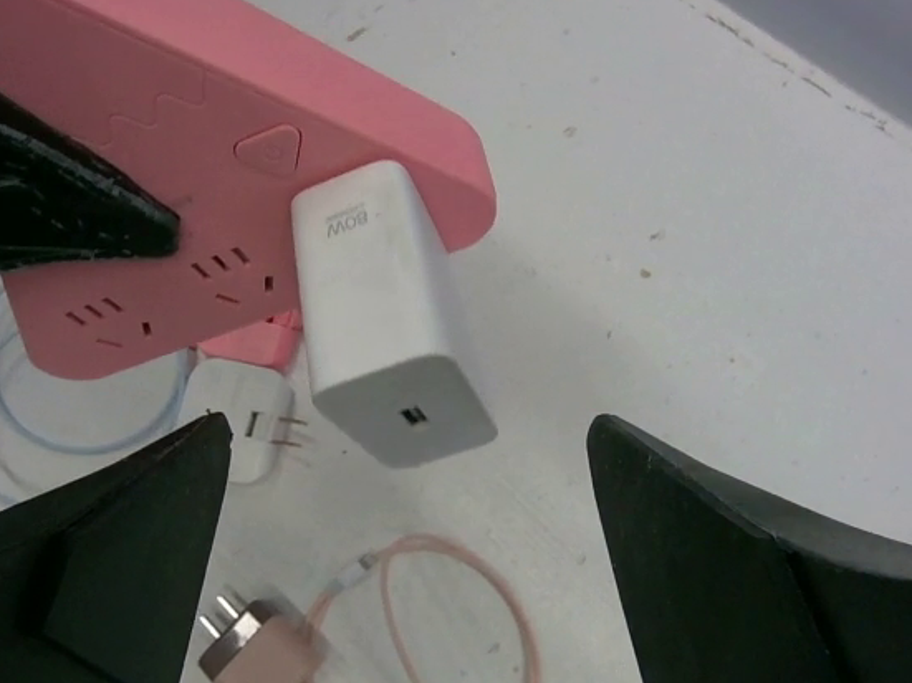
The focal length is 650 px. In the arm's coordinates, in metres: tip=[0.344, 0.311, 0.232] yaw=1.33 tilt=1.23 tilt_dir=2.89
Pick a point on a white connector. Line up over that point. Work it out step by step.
White connector: at (391, 367)
Where the gripper would land: (407, 430)
Gap right in the image ≈ -0.003 m
Gap up in the image ≈ 0.005 m
Image right, in the arm's axes = (cos(yaw), sin(yaw)) = (cos(1.33), sin(1.33)) = (0.238, 0.971)
Image up, in the arm's axes = (-sin(yaw), cos(yaw)) = (-0.971, 0.238)
Move = gap right × image right + gap up × image up = -0.003 × (0.238, 0.971) + 0.005 × (-0.971, 0.238) = (-0.006, -0.002) m
New position = tip + move = (0.344, 0.311) + (-0.006, -0.002) = (0.338, 0.309) m
Distance to move = √((-0.006)² + (-0.002)²) = 0.006 m
Lined up before moving (within 0.02 m)? 0.006 < 0.02, so yes
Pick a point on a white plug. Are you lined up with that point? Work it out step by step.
White plug: at (252, 396)
Where the gripper would land: (407, 430)
Gap right in the image ≈ -0.085 m
Gap up in the image ≈ 0.066 m
Image right, in the arm's axes = (cos(yaw), sin(yaw)) = (cos(1.33), sin(1.33)) = (0.238, 0.971)
Image up, in the arm's axes = (-sin(yaw), cos(yaw)) = (-0.971, 0.238)
Move = gap right × image right + gap up × image up = -0.085 × (0.238, 0.971) + 0.066 × (-0.971, 0.238) = (-0.084, -0.067) m
New position = tip + move = (0.344, 0.311) + (-0.084, -0.067) = (0.260, 0.244) m
Distance to move = √((-0.084)² + (-0.067)²) = 0.107 m
Lined up (within 0.02 m)? 0.107 ≥ 0.02, so no
